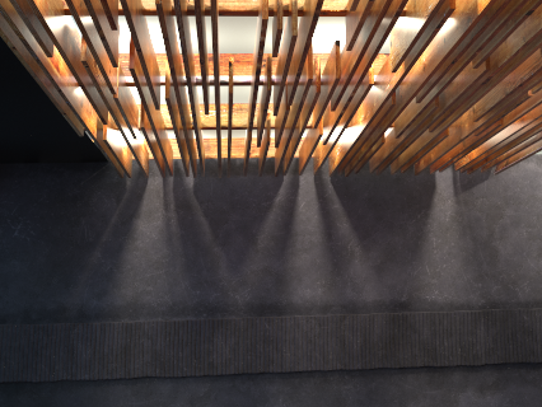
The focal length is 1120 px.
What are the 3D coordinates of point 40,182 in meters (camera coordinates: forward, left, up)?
(9.99, 1.97, 0.21)

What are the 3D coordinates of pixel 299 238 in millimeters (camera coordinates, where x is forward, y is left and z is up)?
(10024, -256, -291)

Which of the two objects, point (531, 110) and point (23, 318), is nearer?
point (531, 110)

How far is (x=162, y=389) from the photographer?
32.4ft

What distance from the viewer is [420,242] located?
10.1 meters

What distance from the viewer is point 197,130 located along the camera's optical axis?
7504mm

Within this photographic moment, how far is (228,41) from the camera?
7716mm

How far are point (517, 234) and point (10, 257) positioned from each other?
4.37m

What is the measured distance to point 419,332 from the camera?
392 inches

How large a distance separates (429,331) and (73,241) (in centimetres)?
314

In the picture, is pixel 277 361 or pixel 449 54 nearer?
pixel 449 54

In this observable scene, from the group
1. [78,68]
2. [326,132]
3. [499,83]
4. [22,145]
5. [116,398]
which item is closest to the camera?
[78,68]

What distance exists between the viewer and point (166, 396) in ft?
32.4

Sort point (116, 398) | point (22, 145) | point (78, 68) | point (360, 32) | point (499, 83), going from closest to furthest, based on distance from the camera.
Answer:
1. point (360, 32)
2. point (78, 68)
3. point (499, 83)
4. point (22, 145)
5. point (116, 398)

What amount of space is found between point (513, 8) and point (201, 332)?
5.91 meters

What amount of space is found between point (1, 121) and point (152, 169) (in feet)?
8.10

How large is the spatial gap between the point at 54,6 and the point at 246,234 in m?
5.34

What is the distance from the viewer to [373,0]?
4.35 m

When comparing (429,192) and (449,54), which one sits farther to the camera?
(429,192)

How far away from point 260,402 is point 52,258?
2115mm

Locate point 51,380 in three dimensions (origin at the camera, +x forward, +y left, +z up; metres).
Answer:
(9.82, 1.77, -1.39)

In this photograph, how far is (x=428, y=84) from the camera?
618 cm

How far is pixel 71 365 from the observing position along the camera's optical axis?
9842mm
